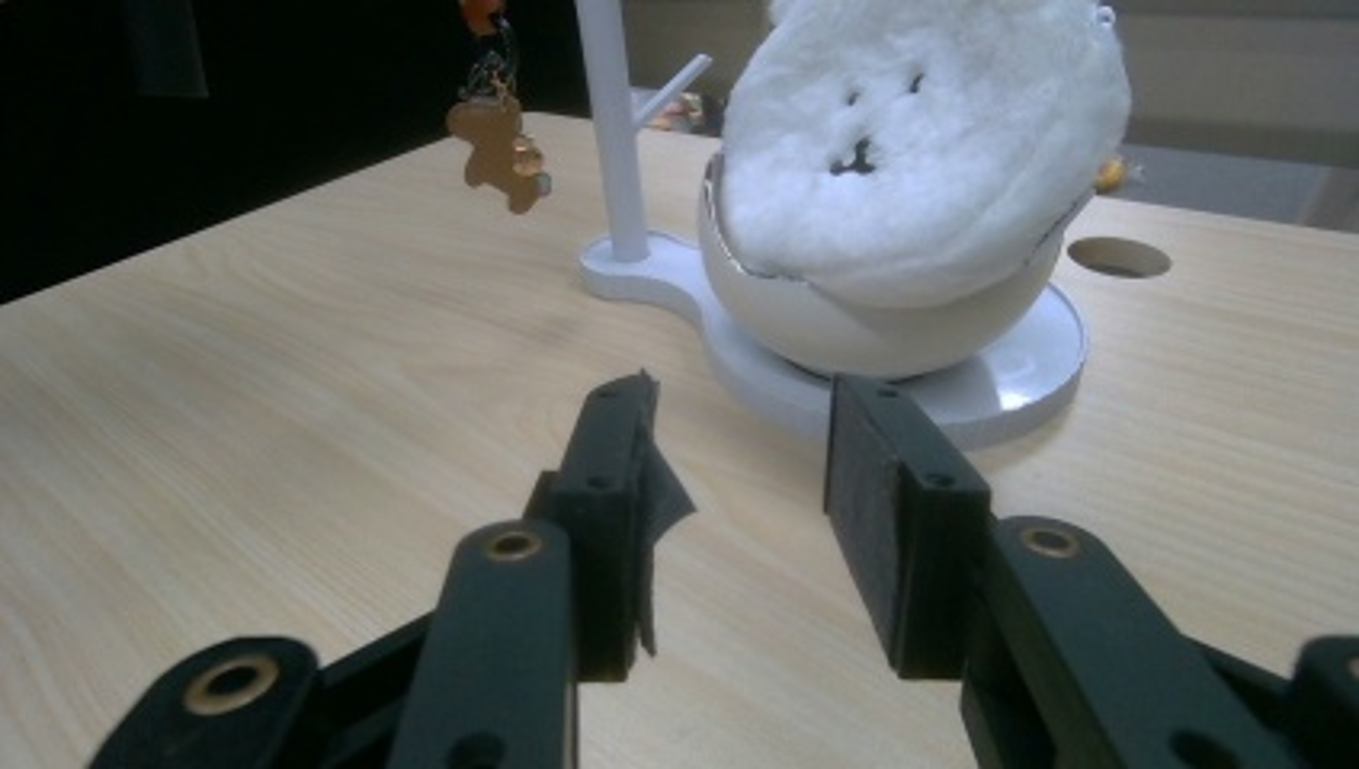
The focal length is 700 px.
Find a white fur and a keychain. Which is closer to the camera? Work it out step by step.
White fur: at (902, 235), depth ≈ 19.5 cm
Keychain: at (482, 116), depth ≈ 31.5 cm
Comparison: 19.5 < 31.5
Closer: white fur
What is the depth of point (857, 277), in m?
0.208
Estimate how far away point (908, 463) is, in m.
0.076
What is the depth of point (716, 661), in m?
0.201
